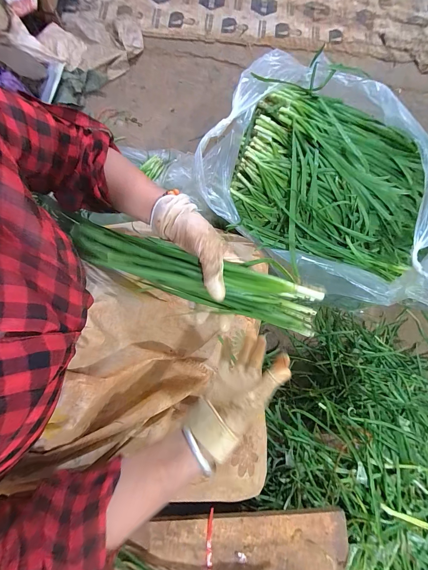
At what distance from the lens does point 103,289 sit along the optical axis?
0.348m

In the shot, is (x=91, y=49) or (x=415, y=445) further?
(x=91, y=49)

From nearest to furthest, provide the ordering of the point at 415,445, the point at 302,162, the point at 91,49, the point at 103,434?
the point at 103,434 → the point at 302,162 → the point at 415,445 → the point at 91,49

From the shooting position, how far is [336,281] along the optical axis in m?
0.523

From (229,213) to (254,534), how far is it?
21.84 inches

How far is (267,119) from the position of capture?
0.515 metres

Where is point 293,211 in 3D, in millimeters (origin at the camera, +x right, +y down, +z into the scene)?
(161, -148, 528)

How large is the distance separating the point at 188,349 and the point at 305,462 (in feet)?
1.289

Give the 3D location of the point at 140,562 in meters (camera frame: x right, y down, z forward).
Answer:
(-0.108, 0.406, 0.384)

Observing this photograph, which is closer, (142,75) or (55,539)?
(55,539)

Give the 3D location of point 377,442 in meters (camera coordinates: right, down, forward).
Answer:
(0.355, 0.341, 0.569)

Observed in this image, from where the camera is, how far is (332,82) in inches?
21.33

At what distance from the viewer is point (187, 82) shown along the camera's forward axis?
49.25 inches

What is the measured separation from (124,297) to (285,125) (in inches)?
17.75

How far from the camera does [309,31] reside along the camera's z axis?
1.265 m

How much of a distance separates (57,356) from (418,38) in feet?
6.525

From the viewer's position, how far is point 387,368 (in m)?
0.848

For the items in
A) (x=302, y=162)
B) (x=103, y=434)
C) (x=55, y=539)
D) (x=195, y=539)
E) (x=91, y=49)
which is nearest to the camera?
(x=55, y=539)

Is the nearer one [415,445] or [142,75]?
[415,445]

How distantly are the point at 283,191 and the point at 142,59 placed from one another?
1269mm

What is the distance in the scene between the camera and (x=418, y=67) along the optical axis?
4.149 ft

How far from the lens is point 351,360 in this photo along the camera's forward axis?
87.1 cm

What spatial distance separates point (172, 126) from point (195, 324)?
104.6 centimetres
